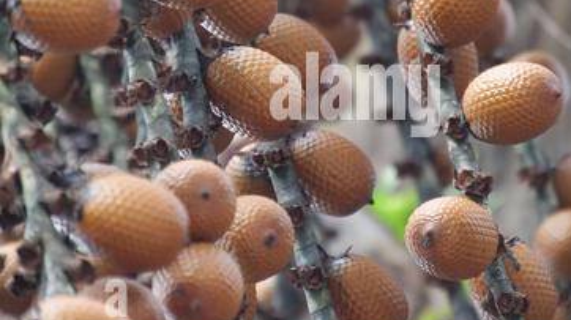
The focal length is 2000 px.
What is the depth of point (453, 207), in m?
1.053
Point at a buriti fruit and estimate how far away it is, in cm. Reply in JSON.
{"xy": [133, 221], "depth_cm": 91.7}
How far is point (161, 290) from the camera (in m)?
0.968
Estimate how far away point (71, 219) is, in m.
0.932
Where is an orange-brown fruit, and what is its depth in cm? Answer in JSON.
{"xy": [67, 7], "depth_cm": 96.1}
